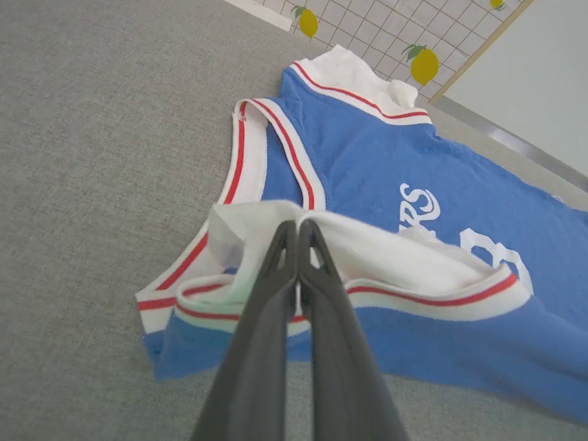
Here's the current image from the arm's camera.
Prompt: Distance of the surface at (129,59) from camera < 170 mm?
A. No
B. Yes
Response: A.

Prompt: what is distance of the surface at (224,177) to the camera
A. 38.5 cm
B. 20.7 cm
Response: B.

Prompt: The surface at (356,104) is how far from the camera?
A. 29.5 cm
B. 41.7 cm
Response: A.

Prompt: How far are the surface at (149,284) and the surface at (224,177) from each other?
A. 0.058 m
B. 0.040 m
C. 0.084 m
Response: C.

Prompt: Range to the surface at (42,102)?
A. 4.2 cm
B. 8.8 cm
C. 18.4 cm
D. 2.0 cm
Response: C.

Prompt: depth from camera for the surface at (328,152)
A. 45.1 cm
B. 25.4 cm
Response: B.

